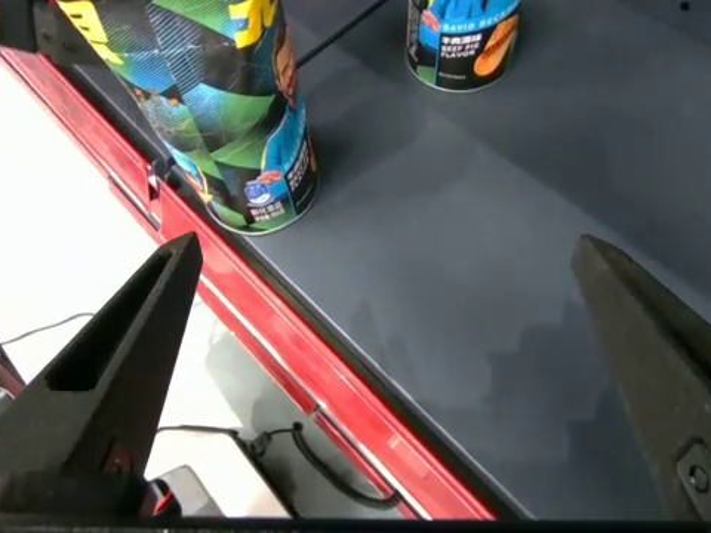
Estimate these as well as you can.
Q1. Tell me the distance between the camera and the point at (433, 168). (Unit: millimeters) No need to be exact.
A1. About 273 millimetres from the camera.

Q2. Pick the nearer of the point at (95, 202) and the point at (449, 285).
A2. The point at (449, 285) is the nearer one.

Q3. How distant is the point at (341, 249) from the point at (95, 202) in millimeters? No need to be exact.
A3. roughly 1371 millimetres

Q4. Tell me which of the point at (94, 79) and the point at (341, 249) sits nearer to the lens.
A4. The point at (341, 249) sits closer.

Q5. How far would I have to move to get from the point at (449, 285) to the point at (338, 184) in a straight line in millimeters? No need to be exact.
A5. Around 84 millimetres, point to point.

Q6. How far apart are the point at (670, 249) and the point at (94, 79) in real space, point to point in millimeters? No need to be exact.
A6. It's about 362 millimetres.

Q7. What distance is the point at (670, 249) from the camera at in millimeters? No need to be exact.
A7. Maybe 243 millimetres.

